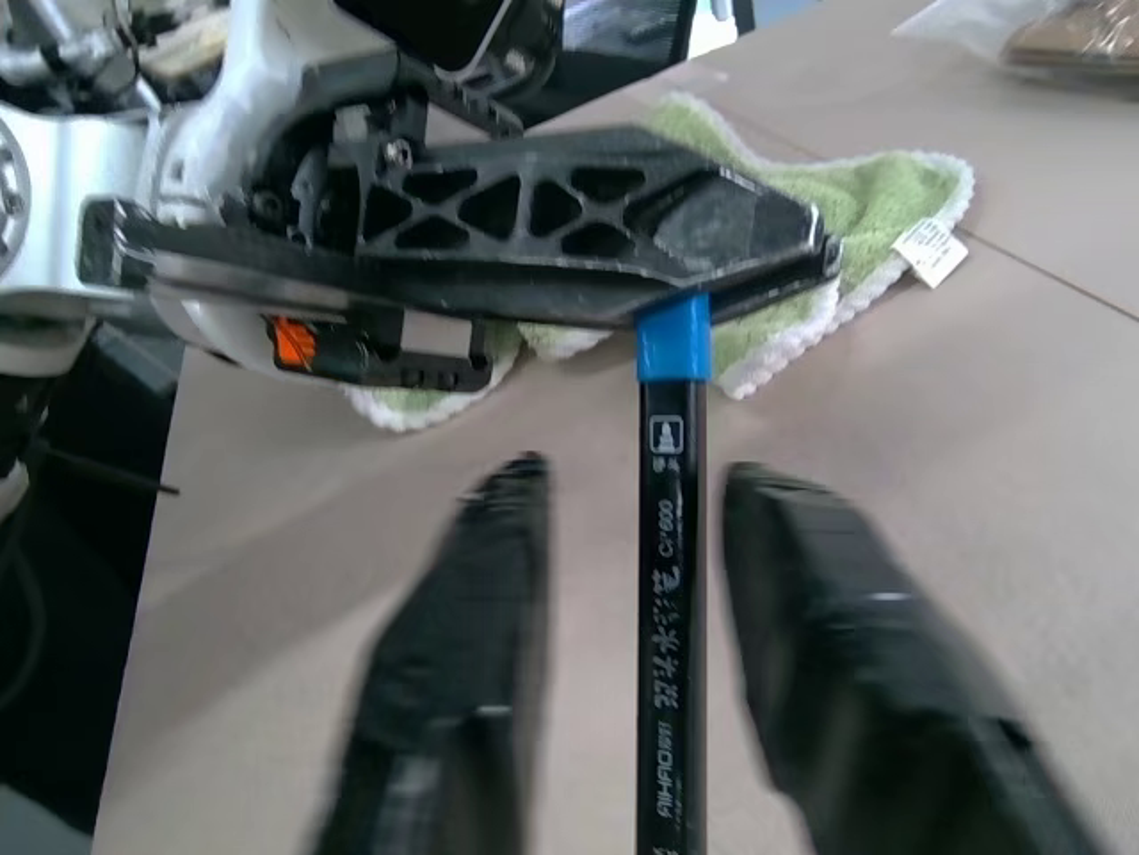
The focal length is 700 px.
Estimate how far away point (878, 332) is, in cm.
26.8
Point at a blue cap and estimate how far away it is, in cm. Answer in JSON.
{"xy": [675, 337], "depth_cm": 9.8}
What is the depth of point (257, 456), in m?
0.330
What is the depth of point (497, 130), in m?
0.143
